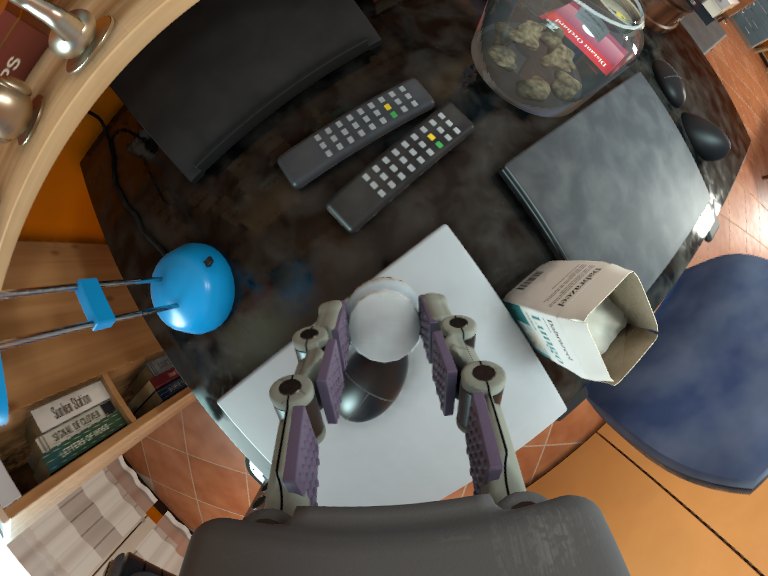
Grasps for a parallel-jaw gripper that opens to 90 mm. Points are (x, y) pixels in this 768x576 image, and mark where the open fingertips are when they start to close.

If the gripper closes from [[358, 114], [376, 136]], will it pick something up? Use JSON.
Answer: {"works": false, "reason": "too_narrow"}

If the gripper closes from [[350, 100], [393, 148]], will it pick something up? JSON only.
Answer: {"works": false, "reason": "blocked"}

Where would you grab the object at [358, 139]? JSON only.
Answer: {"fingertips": [[342, 111], [373, 153]]}

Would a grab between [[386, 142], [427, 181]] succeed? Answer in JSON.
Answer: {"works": true}

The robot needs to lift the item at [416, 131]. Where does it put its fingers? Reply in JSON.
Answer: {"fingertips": [[381, 144], [424, 187]]}

